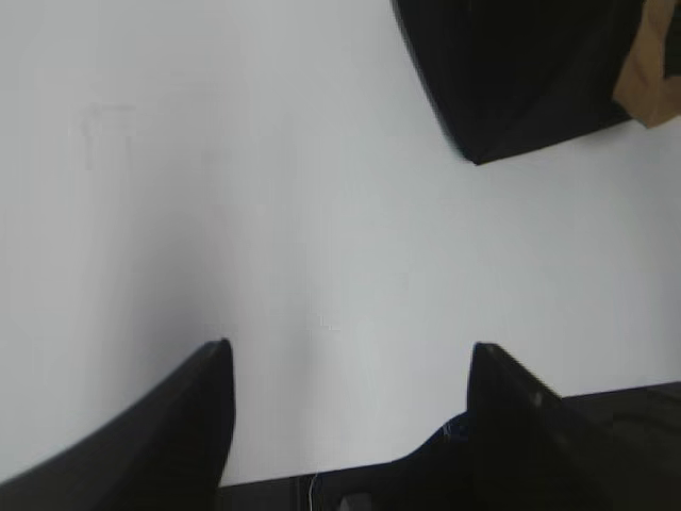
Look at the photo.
So how far away from us is the spot at (287, 253) in this picture?
Answer: 320 mm
The spot at (251, 130) — depth?
Answer: 336 mm
What depth would a depth sensor at the camera report for the spot at (278, 104)?
Answer: 341 mm
What is the distance between the camera and the spot at (26, 115)?
Answer: 332 mm
Straight-line distance, the spot at (221, 371) to the spot at (26, 115)?
Answer: 304 mm
Range to the spot at (651, 63)?
Answer: 255 mm
I need to know which of the spot at (137, 109) and the spot at (221, 371) is farther from the camera.
Answer: The spot at (137, 109)
